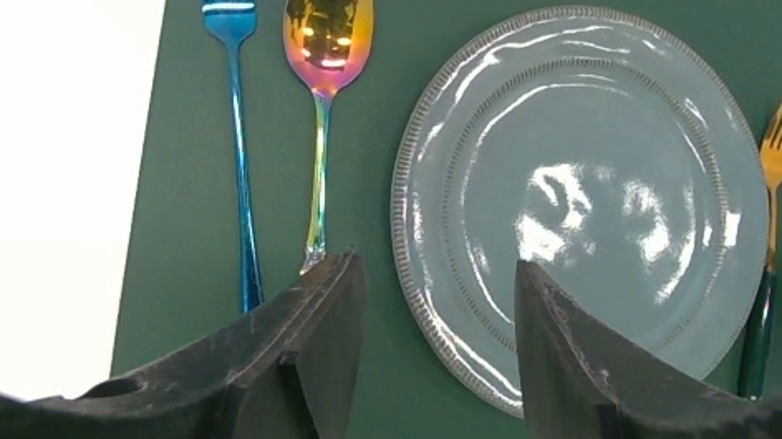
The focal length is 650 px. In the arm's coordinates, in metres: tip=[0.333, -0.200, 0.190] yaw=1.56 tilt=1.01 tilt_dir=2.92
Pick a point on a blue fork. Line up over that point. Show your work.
Blue fork: pixel (232, 111)
Where the gripper would land: (337, 260)
Offset right in the picture: about -0.051 m
Offset up in the picture: about 0.069 m
Picture right, in the arm's axes = (cos(yaw), sin(yaw)) = (cos(1.56), sin(1.56)) = (0.011, 1.000)
Picture up, in the arm's axes = (-sin(yaw), cos(yaw)) = (-1.000, 0.011)
Move = offset right * picture right + offset up * picture up = -0.051 * (0.011, 1.000) + 0.069 * (-1.000, 0.011) = (-0.070, -0.050) m
Goal = tip + move = (0.333, -0.200) + (-0.070, -0.050) = (0.263, -0.250) m
Length of the move = sqrt((-0.070)^2 + (-0.050)^2) = 0.086 m
Already lined up (within 0.02 m)? 0.086 >= 0.02, so no
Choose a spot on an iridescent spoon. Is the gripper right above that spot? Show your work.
Iridescent spoon: pixel (327, 19)
Where the gripper would land: (337, 260)
Offset right in the picture: about -0.010 m
Offset up in the picture: about 0.111 m
Picture right, in the arm's axes = (cos(yaw), sin(yaw)) = (cos(1.56), sin(1.56)) = (0.011, 1.000)
Picture up, in the arm's axes = (-sin(yaw), cos(yaw)) = (-1.000, 0.011)
Move = offset right * picture right + offset up * picture up = -0.010 * (0.011, 1.000) + 0.111 * (-1.000, 0.011) = (-0.111, -0.009) m
Goal = tip + move = (0.333, -0.200) + (-0.111, -0.009) = (0.222, -0.209) m
Length of the move = sqrt((-0.111)^2 + (-0.009)^2) = 0.111 m
Lined up (within 0.02 m)? 0.111 >= 0.02, so no
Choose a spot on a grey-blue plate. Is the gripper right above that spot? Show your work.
Grey-blue plate: pixel (584, 201)
Where the gripper would land: (337, 260)
Offset right in the picture: about 0.132 m
Offset up in the picture: about 0.032 m
Picture right, in the arm's axes = (cos(yaw), sin(yaw)) = (cos(1.56), sin(1.56)) = (0.011, 1.000)
Picture up, in the arm's axes = (-sin(yaw), cos(yaw)) = (-1.000, 0.011)
Move = offset right * picture right + offset up * picture up = 0.132 * (0.011, 1.000) + 0.032 * (-1.000, 0.011) = (-0.031, 0.132) m
Goal = tip + move = (0.333, -0.200) + (-0.031, 0.132) = (0.302, -0.068) m
Length of the move = sqrt((-0.031)^2 + 0.132^2) = 0.136 m
Lined up (within 0.02 m)? 0.136 >= 0.02, so no
